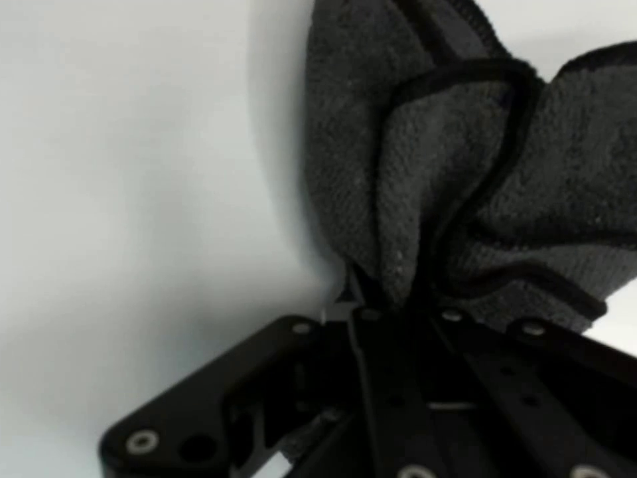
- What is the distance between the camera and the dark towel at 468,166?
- 14.6 cm
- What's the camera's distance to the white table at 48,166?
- 17.6 cm
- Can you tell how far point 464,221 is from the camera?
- 14.7 cm
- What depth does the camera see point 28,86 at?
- 17.7 cm
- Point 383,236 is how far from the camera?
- 14.3 cm
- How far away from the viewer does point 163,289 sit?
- 17.8 cm
